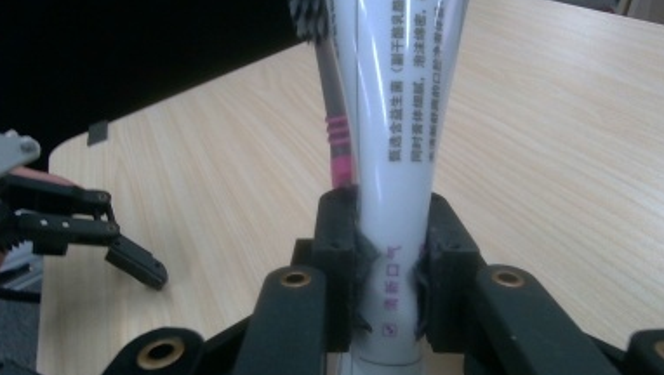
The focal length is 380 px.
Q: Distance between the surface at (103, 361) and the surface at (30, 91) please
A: About 43.9 cm apart.
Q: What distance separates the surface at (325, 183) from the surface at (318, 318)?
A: 23.8 cm or so.
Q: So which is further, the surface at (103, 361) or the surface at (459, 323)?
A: The surface at (103, 361) is more distant.
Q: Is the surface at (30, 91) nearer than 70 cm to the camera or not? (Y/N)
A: Y
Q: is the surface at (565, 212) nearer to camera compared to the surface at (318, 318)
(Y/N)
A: N
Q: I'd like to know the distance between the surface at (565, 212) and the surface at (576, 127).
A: I get 9.3 cm.
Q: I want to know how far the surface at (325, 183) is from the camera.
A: 29.8 cm.
